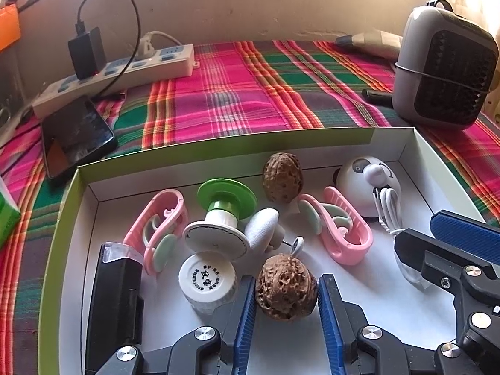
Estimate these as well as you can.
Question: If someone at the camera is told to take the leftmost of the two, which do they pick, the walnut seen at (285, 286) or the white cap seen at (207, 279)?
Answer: The white cap

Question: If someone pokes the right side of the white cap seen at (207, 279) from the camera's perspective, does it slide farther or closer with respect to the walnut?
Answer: Farther

